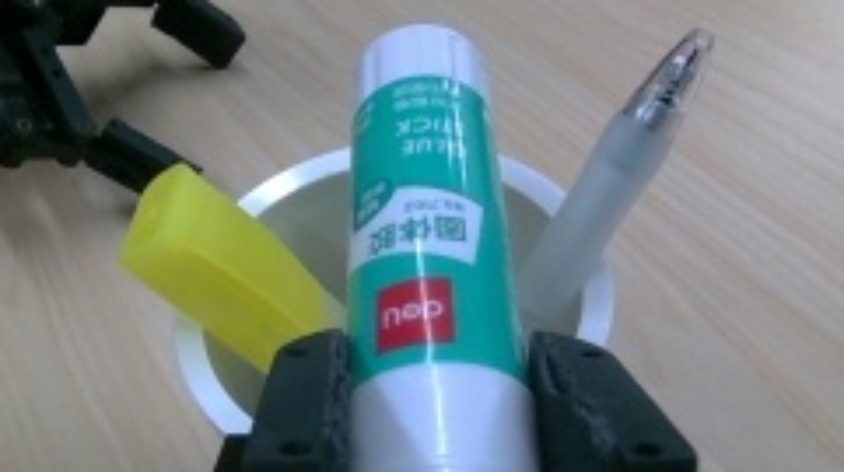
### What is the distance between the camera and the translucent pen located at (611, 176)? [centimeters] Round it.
13 centimeters

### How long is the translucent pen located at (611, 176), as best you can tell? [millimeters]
56 millimeters

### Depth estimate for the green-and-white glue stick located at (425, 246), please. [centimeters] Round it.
11 centimeters

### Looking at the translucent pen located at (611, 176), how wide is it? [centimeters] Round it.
1 centimeter

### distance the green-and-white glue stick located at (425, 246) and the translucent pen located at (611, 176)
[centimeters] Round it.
4 centimeters

